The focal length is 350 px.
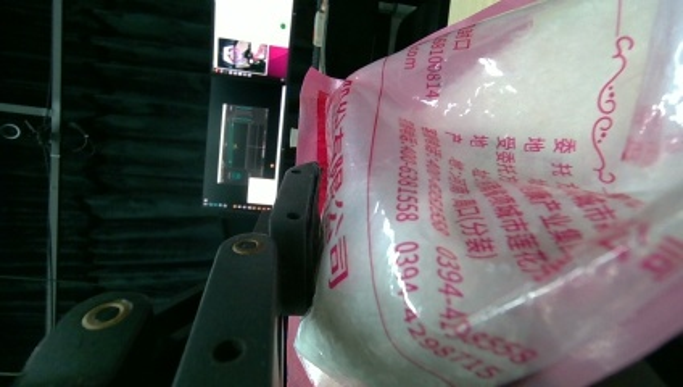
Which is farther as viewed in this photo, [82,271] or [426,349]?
[82,271]

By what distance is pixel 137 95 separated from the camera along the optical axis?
1.897 m

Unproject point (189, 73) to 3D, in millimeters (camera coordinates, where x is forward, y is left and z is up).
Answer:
(1881, 816, 647)

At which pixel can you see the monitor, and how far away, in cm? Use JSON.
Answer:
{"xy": [245, 153], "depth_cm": 175.9}

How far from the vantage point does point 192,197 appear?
197.8cm

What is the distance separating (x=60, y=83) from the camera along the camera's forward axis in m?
1.877

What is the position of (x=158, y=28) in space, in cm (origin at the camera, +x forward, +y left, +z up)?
(185.4, 97.0, 88.1)

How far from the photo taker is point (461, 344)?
0.064 m

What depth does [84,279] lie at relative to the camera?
79.92 inches

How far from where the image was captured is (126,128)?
192.0 cm

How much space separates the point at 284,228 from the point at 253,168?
1.743 metres

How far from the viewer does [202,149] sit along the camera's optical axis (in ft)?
6.351

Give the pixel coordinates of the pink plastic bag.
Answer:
[501, 184]

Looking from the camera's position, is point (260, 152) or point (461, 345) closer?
point (461, 345)

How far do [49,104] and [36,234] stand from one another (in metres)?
0.753

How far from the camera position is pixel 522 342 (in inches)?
2.49

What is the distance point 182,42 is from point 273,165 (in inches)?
33.07

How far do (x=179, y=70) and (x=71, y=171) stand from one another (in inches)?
33.28

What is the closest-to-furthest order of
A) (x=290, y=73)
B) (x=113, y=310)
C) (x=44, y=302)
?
(x=113, y=310) → (x=290, y=73) → (x=44, y=302)
